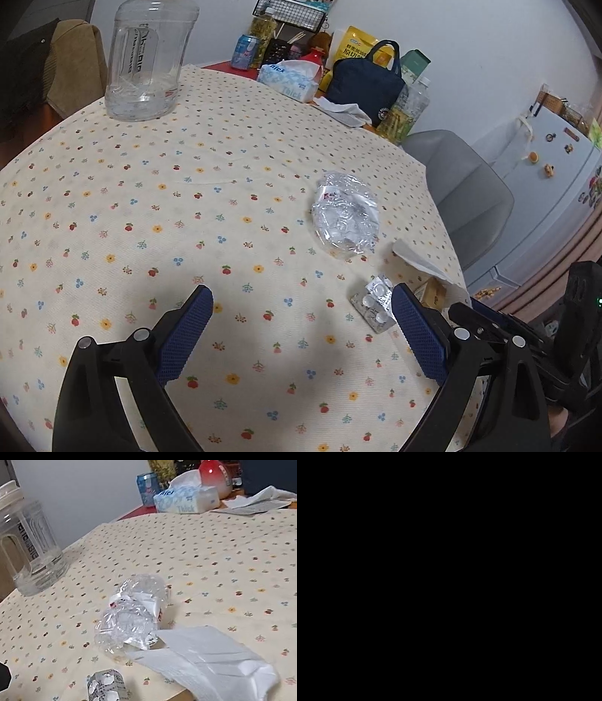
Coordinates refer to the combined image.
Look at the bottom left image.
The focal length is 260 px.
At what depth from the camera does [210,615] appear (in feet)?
0.813

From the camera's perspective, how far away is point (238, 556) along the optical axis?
1.116ft

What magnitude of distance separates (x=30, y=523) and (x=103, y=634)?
11.88 inches

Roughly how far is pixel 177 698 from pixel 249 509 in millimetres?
486

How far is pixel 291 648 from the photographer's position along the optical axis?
0.182 m

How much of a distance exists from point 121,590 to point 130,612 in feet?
0.123

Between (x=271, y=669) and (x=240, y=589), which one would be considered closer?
(x=271, y=669)

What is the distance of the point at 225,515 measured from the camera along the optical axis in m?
0.514

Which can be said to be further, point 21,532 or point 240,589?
point 21,532

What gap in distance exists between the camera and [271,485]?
1.834 feet

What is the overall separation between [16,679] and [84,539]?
1.550 feet

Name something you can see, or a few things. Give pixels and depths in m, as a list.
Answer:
- tablecloth (280, 582): 0.265 m

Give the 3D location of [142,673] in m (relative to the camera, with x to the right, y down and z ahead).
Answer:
(-0.006, 0.080, 0.211)

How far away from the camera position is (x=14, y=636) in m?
0.360

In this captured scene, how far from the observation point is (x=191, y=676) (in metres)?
0.128

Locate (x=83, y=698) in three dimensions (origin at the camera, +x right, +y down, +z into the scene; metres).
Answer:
(-0.063, 0.101, 0.206)

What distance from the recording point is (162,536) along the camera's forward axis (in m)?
0.500

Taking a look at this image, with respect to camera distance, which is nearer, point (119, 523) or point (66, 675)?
point (66, 675)
